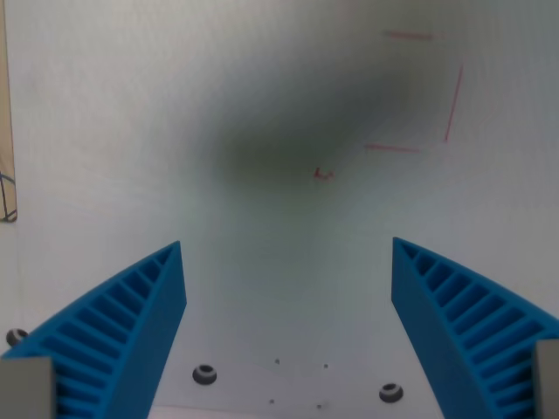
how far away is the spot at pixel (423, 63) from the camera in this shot 31.0 cm.
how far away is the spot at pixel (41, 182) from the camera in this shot 33.4 cm.
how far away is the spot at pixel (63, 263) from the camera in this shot 35.5 cm.
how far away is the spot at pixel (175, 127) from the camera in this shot 32.2 cm.
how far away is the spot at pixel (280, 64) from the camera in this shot 30.9 cm.
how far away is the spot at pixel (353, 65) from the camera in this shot 31.0 cm.
